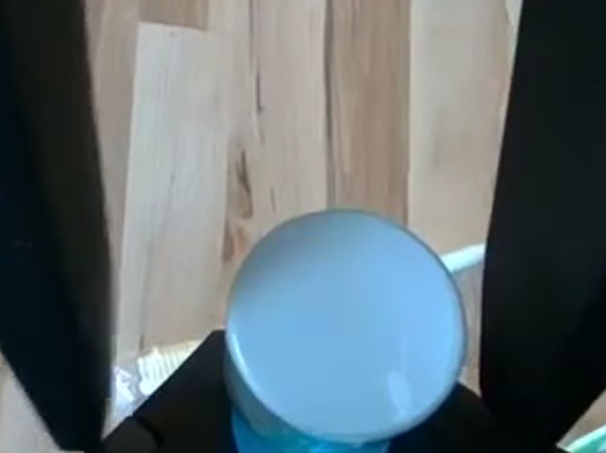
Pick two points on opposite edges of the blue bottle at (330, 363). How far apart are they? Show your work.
True span ≈ 2.2 cm
Opposite edges: (234, 275), (404, 432)
Apparent span = √((404 - 234)² + (432 - 275)²) = 231 px
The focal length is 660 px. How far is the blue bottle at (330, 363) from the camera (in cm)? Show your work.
Distance from the camera = focal length × true span / apparent span = 660 × 2.2 / 231 = 6.3 cm
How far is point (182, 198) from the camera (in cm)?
29.3
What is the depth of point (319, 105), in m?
0.31
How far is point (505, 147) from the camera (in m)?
0.07
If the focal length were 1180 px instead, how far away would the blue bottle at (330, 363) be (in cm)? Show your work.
Distance from the camera = focal length × true span / apparent span = 1180 × 2.2 / 231 = 11.2 cm
